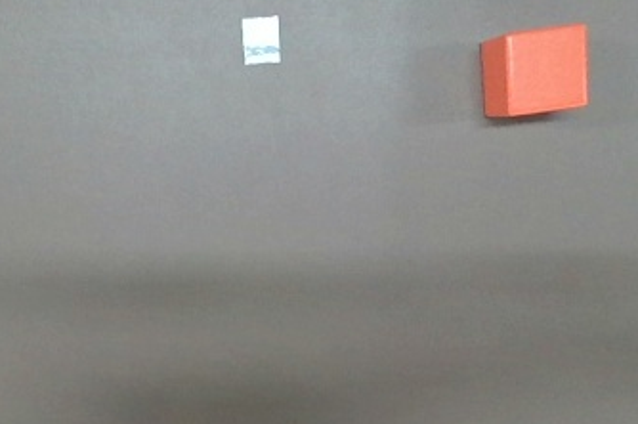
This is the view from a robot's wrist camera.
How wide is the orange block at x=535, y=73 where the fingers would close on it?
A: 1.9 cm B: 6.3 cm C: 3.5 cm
B
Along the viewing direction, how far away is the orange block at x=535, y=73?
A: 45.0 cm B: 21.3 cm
A
